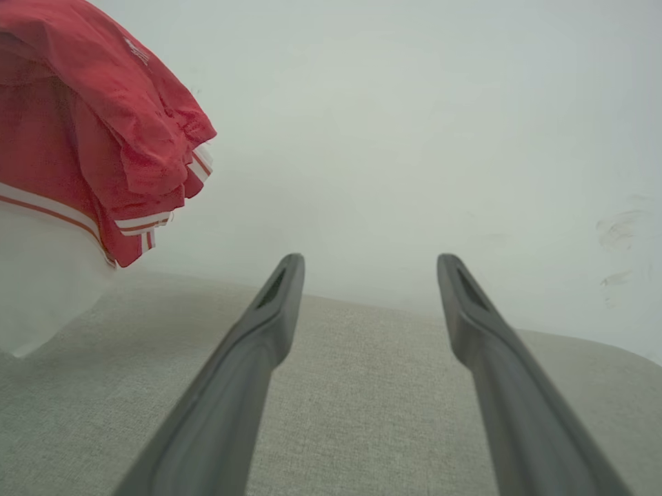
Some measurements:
distance camera to point column 540, row 147 - 49.1 centimetres
which farther point column 428, row 410 or point column 356, row 184 - point column 356, row 184
point column 452, row 202 z distance from camera - 55.0 centimetres
point column 356, row 184 to point column 428, row 410 dist - 39.1 centimetres
point column 357, row 85 distance to camera - 52.5 centimetres
